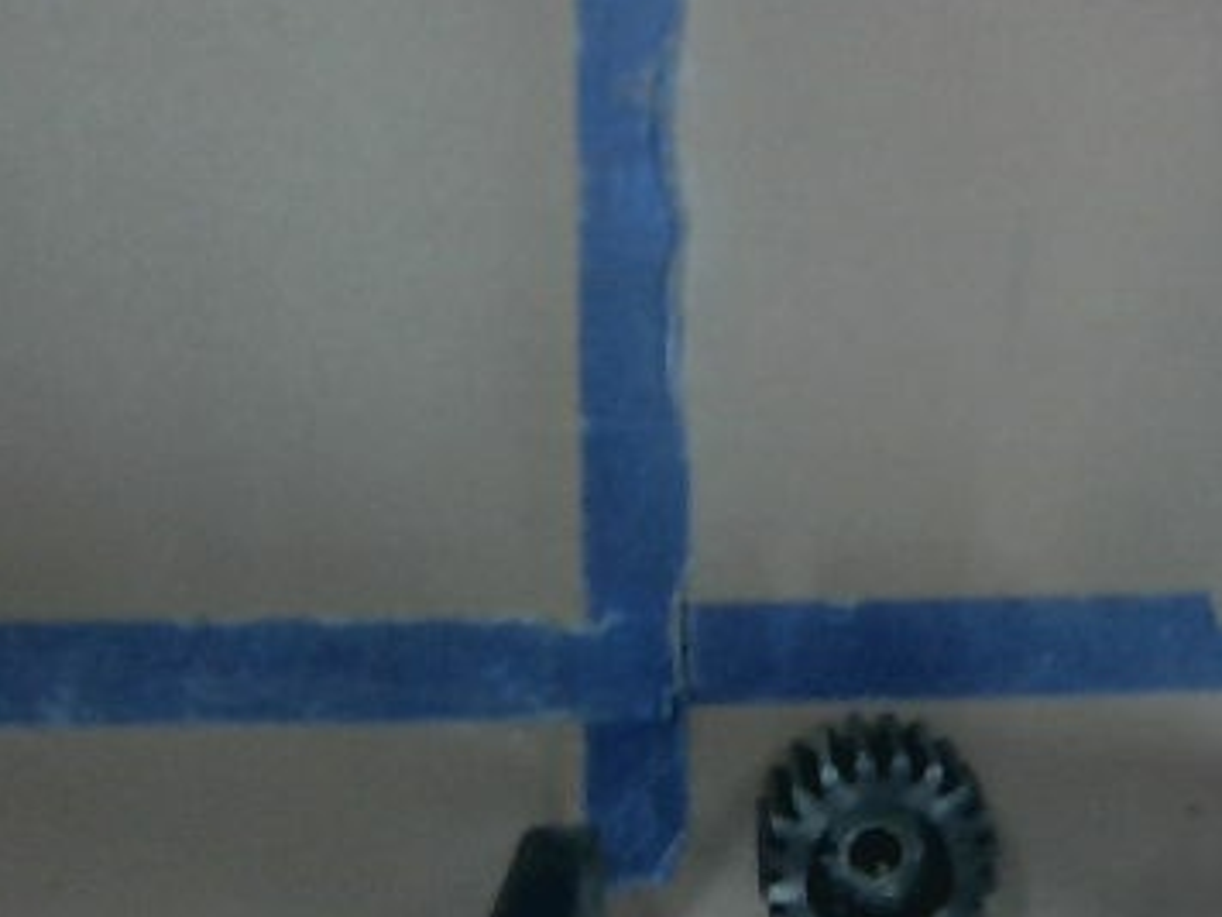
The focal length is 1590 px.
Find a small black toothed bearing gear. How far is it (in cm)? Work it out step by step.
Pixel: (873, 829)
Opposite edges: (760, 848), (993, 848)
Size in the image = 993 - 760 = 233 px
Real size: about 2.4 cm
Depth = focal length * real size / size in the image = 1590 * 2.4 / 233 = 16.4 cm
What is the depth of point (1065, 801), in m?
0.163
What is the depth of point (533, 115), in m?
0.151
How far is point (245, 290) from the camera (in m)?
0.151
